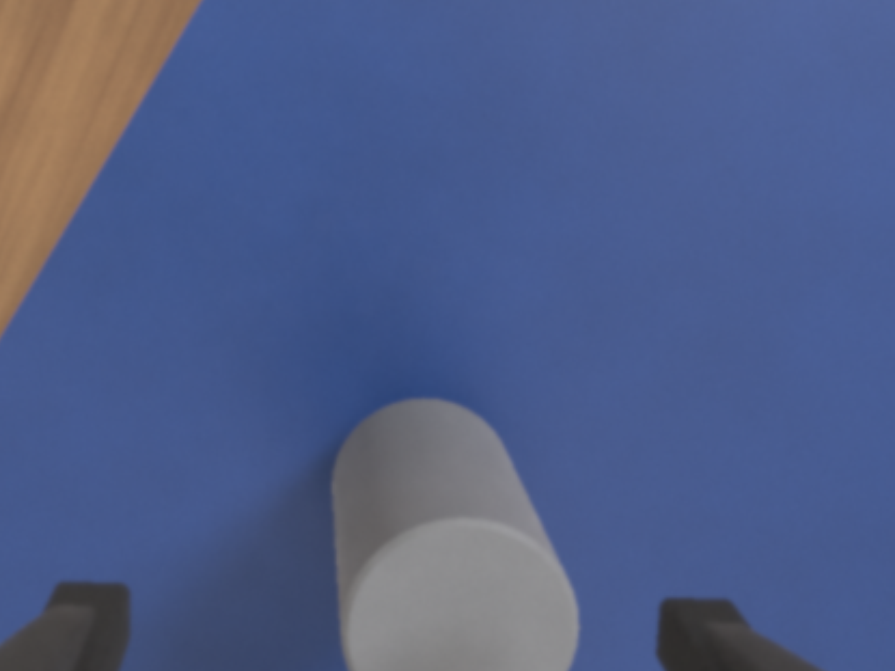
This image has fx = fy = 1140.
Input: What distance along the pointing axis separates the jaws from the cylinder @ (445, 574)? Roughly is fine. Reply in plain English.
Output: About 1 in, forward only.
Input: What distance along the pointing axis separates the jaws from the spot at pixel (814, 493)? Roughly is fine. Reply in plain English.
Output: About 3 in, forward only.
Input: What distance along the pointing axis separates the jaws from the spot at pixel (669, 579)? Roughly is fine. Reply in plain English.
Output: About 3 in, forward only.
